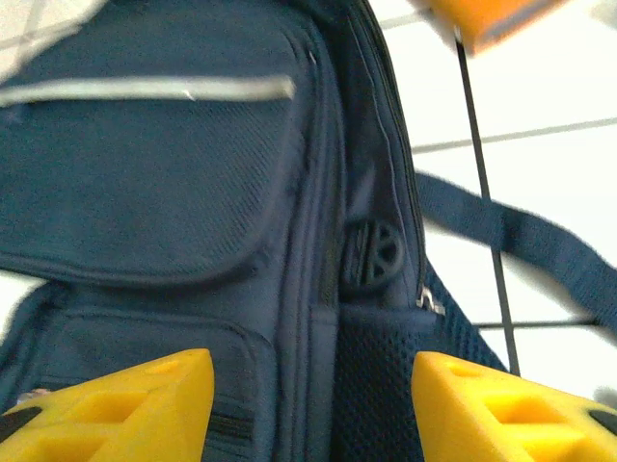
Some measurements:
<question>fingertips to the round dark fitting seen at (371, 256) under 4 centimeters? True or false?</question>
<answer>false</answer>
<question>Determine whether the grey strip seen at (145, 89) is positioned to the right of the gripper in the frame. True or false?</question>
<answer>false</answer>
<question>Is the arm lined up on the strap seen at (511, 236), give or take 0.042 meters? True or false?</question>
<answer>false</answer>
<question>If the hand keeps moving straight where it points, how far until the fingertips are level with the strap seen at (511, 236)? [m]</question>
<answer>The strap seen at (511, 236): 0.10 meters.</answer>
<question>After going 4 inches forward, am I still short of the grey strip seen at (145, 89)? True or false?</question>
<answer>true</answer>
